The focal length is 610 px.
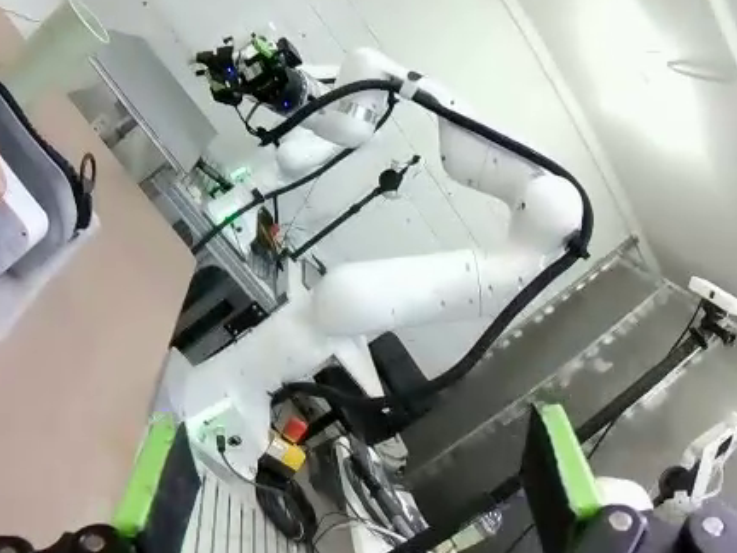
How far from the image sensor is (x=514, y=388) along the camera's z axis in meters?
3.604

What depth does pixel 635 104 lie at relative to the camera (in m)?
3.017

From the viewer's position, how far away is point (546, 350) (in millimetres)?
3717

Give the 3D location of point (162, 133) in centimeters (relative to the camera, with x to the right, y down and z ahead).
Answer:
(-68.1, -47.5, 193.1)

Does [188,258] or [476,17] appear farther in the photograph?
[476,17]

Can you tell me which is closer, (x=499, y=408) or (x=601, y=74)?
(x=601, y=74)

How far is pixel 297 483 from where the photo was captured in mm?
1119

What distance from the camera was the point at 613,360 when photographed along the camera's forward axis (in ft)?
11.101

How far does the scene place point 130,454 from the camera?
0.521 metres

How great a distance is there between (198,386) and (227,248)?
1149mm

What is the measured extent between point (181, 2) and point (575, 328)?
315.8 centimetres

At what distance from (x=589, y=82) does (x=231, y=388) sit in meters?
3.086

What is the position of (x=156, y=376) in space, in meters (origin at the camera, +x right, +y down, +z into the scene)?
(-0.241, 0.115, 0.666)

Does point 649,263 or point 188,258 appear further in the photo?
point 649,263

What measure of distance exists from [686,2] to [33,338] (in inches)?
103.40

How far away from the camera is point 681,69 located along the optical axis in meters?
2.461

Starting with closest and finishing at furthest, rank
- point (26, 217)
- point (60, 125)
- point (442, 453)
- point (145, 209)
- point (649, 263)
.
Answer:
1. point (26, 217)
2. point (60, 125)
3. point (145, 209)
4. point (442, 453)
5. point (649, 263)

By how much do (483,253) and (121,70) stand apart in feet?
5.386

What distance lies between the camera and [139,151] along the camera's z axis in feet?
7.154

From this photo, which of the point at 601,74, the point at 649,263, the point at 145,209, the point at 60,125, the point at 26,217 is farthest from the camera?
the point at 649,263

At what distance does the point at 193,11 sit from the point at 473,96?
5.827 ft

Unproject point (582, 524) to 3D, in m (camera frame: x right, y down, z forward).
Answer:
(0.039, 0.045, 0.101)

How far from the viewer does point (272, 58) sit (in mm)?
918
